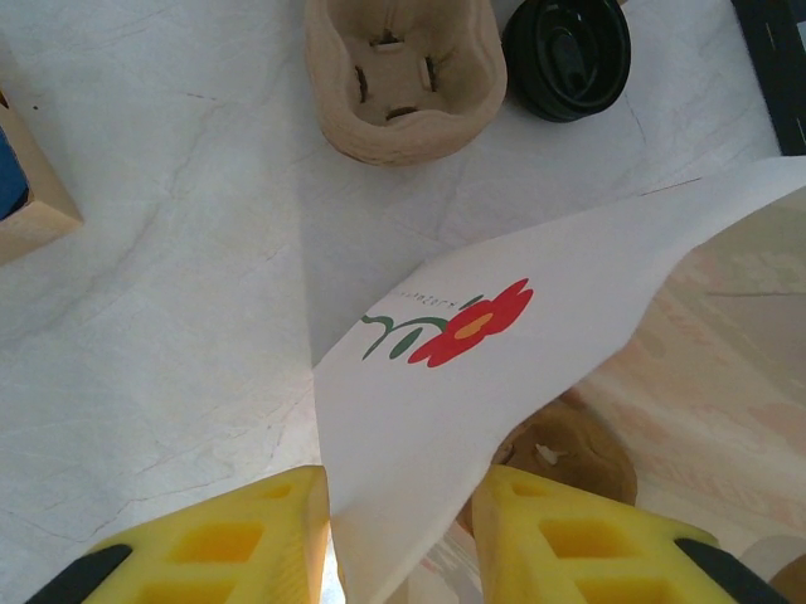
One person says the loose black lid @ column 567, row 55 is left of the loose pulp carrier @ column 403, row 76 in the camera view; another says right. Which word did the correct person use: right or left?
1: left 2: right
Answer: 2
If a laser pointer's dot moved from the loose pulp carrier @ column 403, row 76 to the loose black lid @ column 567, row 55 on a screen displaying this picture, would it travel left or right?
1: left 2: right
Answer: 2
